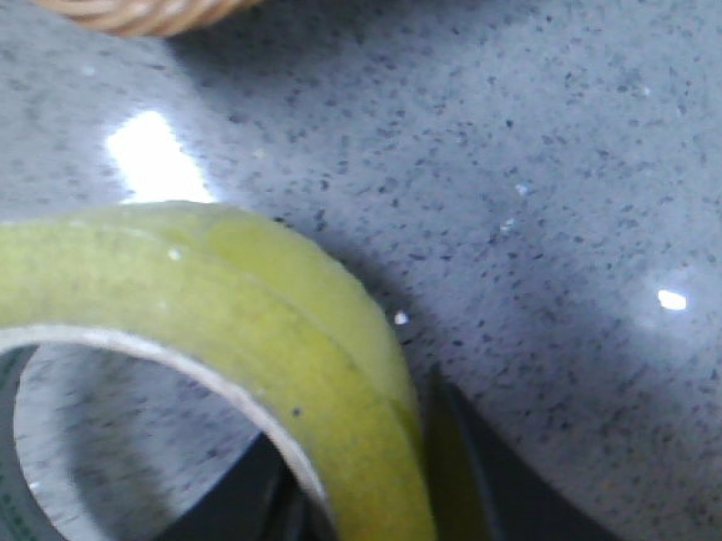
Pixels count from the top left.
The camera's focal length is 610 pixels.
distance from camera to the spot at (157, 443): 18.3cm.
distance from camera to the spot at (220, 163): 18.5cm.
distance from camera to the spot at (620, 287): 18.4cm.
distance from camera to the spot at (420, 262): 18.4cm.
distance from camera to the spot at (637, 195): 18.5cm.
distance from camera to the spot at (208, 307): 8.6cm.
